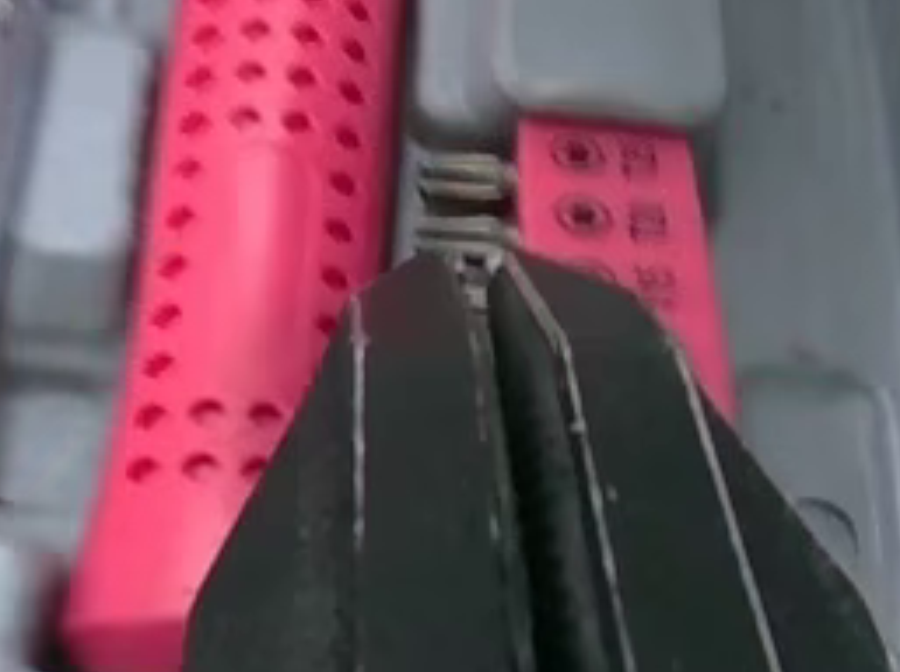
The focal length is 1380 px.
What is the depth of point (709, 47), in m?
0.127
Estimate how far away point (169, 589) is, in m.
0.100
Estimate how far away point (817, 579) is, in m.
0.064
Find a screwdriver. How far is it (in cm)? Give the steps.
Pixel: (271, 169)
Endpoints: (166, 71), (390, 112)
Apparent size = sqrt((390 - 166)^2 + (112 - 71)^2) = 228 px
True size: about 2.1 cm
Distance = focal length * true size / apparent size = 1380 * 2.1 / 228 = 12.7 cm
